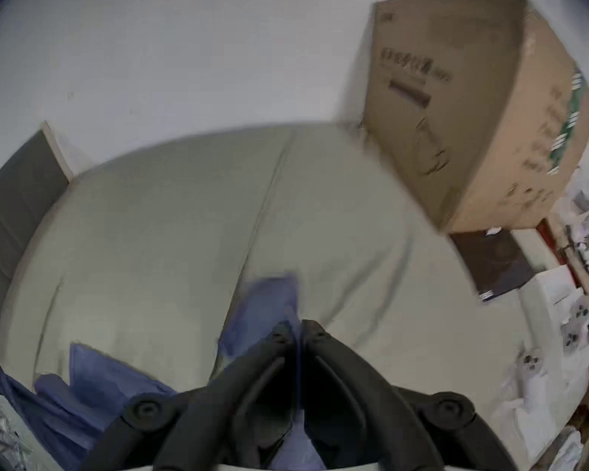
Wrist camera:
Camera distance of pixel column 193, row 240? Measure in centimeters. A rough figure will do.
39 centimeters.

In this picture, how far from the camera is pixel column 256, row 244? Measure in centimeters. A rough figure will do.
Roughly 38 centimeters from the viewpoint.

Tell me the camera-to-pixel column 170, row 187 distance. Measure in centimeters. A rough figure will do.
51 centimeters from the camera.

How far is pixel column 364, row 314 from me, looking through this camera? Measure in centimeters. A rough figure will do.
Approximately 29 centimeters.

